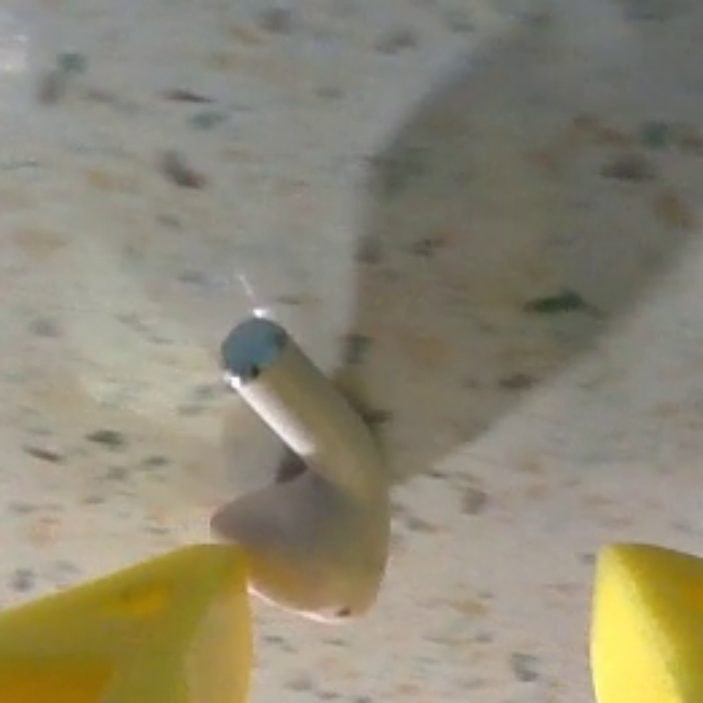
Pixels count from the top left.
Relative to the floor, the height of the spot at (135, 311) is 0.0 cm.
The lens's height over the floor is 7.4 cm.
